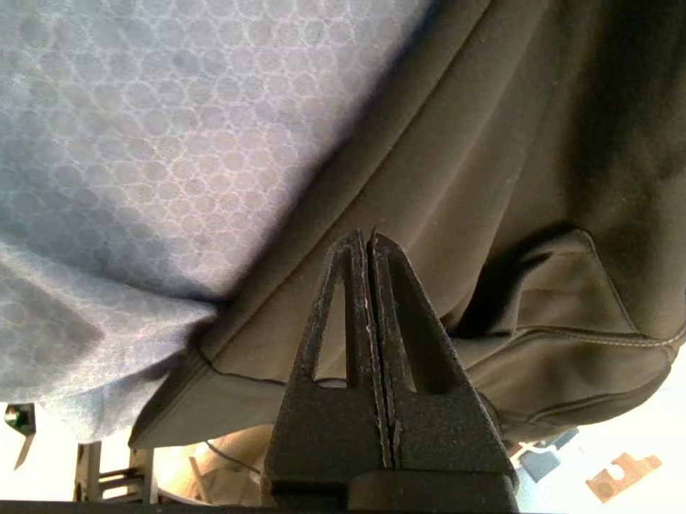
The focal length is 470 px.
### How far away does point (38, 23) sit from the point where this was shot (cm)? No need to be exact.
Estimated at 10 cm.

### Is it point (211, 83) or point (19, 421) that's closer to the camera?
Should be point (211, 83).

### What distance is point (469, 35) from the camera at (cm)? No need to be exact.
The depth is 13 cm.

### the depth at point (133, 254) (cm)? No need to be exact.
Around 15 cm.

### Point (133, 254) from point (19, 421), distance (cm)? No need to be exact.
Just about 73 cm.

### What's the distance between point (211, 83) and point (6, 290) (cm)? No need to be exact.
It's about 9 cm.

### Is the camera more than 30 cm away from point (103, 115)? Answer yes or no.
no

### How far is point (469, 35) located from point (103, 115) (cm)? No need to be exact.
About 10 cm, straight-line.

